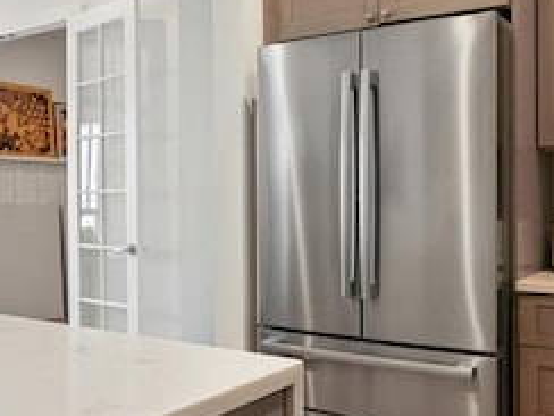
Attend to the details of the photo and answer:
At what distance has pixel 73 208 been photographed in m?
4.25

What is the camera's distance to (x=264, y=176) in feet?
8.61

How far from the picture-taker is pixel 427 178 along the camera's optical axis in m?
2.29

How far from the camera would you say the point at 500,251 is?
7.34ft

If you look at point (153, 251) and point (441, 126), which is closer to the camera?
point (441, 126)

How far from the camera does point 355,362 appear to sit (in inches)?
96.4

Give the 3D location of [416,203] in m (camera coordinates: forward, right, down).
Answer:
(2.31, 0.46, -0.02)

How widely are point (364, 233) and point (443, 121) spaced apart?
0.46 m

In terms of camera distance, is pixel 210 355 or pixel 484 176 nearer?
pixel 210 355

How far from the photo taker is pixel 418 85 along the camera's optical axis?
7.55ft

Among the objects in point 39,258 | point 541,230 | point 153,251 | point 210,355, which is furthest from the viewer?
point 39,258

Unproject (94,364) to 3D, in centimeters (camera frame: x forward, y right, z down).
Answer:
(120, -31, 27)

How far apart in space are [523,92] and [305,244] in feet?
3.03

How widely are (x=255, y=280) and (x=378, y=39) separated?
104 centimetres

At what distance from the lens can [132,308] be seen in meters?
3.85

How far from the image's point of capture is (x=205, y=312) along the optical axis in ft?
12.6

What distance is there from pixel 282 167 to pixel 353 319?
0.61 metres

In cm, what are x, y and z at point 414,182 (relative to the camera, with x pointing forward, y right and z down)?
(232, 45, -8)

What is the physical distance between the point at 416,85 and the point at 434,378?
963 mm

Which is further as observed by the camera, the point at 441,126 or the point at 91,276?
the point at 91,276

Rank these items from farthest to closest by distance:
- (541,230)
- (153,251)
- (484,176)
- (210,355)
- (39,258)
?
(39,258) > (153,251) > (541,230) > (484,176) > (210,355)

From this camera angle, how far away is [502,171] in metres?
2.24

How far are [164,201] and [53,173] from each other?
2.89 meters
